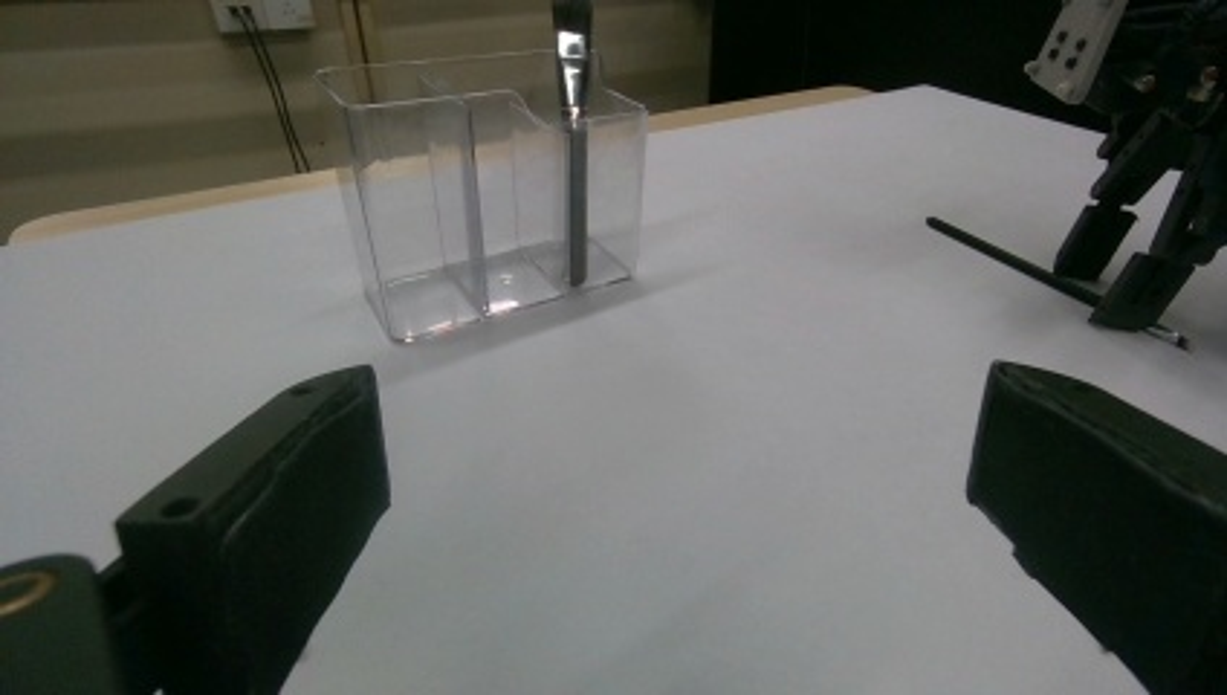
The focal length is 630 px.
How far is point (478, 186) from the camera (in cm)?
25.0
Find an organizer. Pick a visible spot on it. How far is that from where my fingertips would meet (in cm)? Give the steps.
Where the fingertips would meet: pixel (667, 389), depth ≈ 11.4 cm
Organizer: pixel (449, 123), depth ≈ 23.1 cm
Ahead = object depth − fingertip depth = 23.1 − 11.4 = 11.7 cm
Right of the fingertips ≈ -7.0 cm
Down from the fingertips ≈ -9.0 cm
Total distance = √(ahead² + right² + down²) = √(11.7² + (-7.0)² + (-9.0)²) = 16.3 cm
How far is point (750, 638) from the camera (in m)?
0.17
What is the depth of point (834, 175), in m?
0.46
